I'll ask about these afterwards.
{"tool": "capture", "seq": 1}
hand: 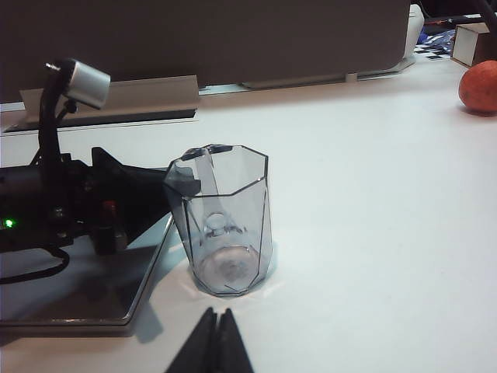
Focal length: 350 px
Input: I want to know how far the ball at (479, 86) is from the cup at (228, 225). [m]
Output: 0.481 m
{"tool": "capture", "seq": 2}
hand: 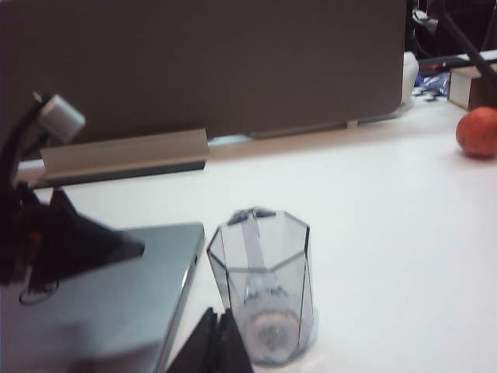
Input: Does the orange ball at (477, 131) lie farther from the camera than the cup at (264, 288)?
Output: yes
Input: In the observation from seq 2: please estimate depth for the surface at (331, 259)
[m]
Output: 0.399 m
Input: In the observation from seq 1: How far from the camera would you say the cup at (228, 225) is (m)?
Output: 0.243 m
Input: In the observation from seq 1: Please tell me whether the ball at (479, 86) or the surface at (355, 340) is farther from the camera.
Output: the ball at (479, 86)
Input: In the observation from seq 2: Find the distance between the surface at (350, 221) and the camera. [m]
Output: 0.459 m
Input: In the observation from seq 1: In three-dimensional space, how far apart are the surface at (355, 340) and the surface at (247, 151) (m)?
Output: 0.158 m
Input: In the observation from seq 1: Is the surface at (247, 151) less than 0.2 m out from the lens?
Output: no
